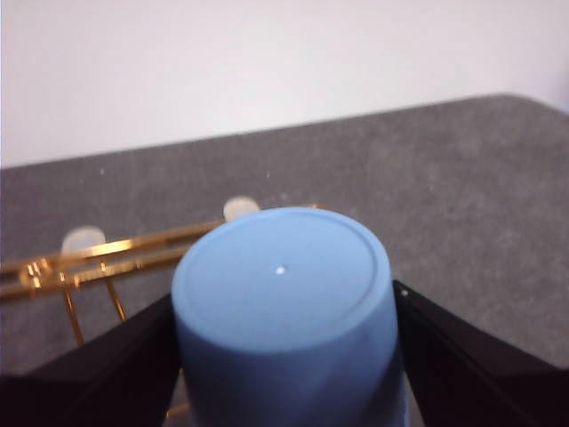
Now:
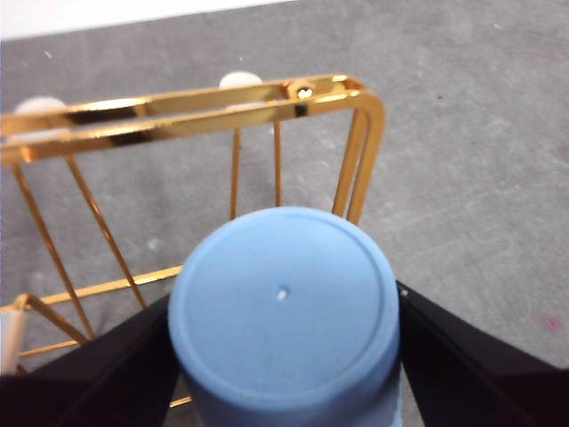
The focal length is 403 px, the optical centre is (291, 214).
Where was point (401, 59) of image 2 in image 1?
[413, 174]
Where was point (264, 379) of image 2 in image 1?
moved
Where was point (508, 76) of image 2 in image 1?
[517, 189]
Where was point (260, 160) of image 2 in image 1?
hidden
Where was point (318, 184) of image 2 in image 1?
hidden
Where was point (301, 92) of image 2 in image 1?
moved
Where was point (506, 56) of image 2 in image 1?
[513, 170]
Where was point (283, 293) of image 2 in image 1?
moved
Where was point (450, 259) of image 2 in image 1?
hidden
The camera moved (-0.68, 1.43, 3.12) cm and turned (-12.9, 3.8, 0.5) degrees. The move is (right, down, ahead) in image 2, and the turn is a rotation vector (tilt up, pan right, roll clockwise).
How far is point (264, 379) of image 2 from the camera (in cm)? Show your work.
Match in image 1: it moved, so can't triangulate
Depth ≈ 8.3 cm
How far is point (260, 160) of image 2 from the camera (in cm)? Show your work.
Match in image 1: hidden, so can't triangulate
Depth ≈ 38.1 cm
